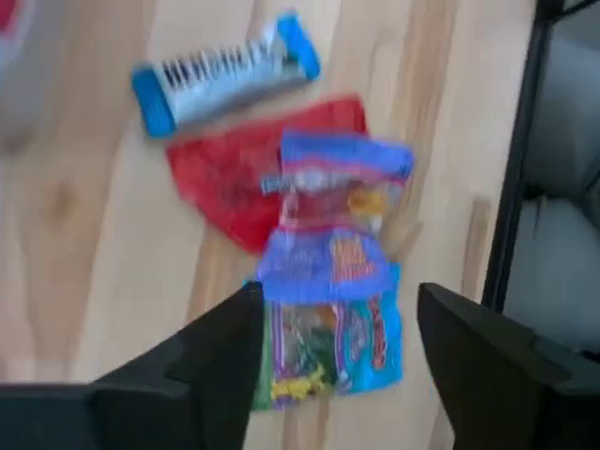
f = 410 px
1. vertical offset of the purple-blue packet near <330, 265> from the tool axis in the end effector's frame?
Shift 3.6 centimetres down.
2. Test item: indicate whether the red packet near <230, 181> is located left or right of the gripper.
For the red packet near <230, 181>, it's left.
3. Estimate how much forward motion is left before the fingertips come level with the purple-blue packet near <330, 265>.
About 9.8 centimetres along the axis.
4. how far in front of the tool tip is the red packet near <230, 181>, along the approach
10.0 centimetres from the fingertips.
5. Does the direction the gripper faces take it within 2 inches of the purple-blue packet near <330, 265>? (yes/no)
Yes
